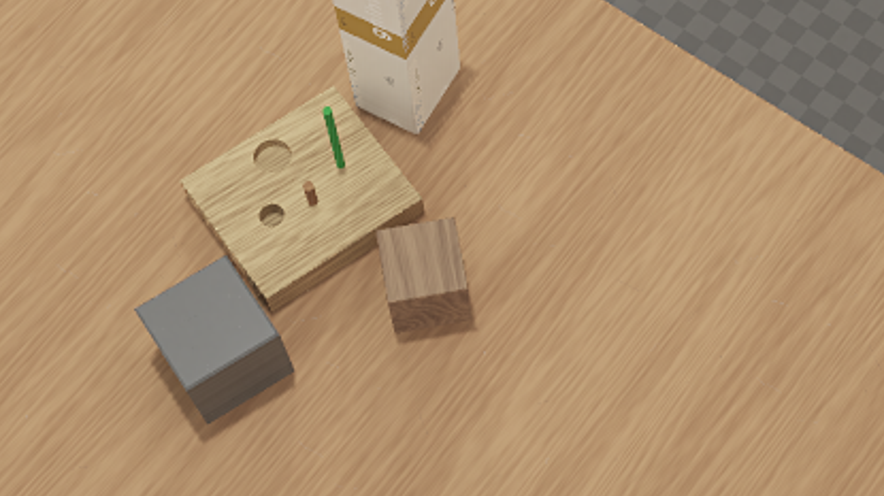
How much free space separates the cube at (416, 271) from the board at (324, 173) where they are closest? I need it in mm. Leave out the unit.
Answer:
11
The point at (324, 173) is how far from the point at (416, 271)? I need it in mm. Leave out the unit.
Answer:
86
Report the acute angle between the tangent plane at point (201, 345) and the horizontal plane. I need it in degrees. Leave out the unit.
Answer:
0
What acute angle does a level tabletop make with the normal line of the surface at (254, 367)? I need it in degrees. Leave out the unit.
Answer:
0
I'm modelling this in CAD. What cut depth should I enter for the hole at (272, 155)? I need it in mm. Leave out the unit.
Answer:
7
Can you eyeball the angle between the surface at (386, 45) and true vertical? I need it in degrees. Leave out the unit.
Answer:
0
